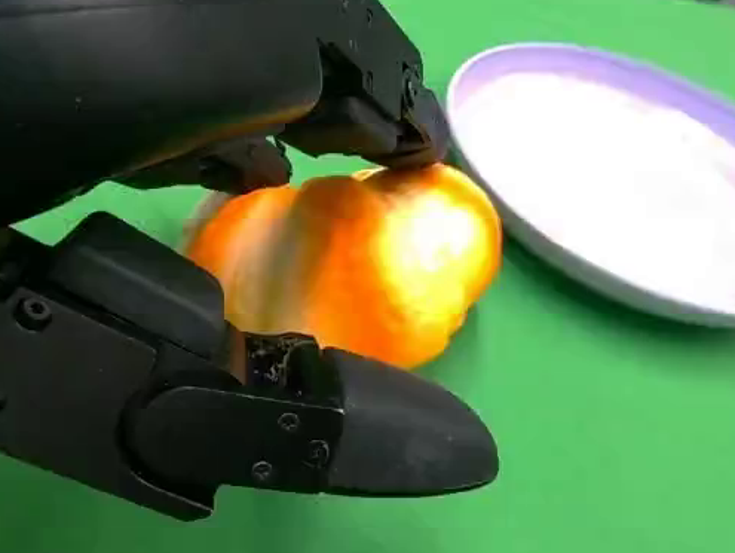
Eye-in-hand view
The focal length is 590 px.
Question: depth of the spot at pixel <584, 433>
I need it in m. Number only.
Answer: 0.193

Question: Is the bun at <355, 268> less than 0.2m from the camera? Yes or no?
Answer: Yes

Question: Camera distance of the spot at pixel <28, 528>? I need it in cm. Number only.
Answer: 13.7

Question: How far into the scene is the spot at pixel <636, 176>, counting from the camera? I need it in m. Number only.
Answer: 0.304

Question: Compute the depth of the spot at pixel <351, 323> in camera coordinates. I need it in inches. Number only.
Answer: 5.8

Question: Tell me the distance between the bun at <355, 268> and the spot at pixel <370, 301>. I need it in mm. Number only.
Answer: 9

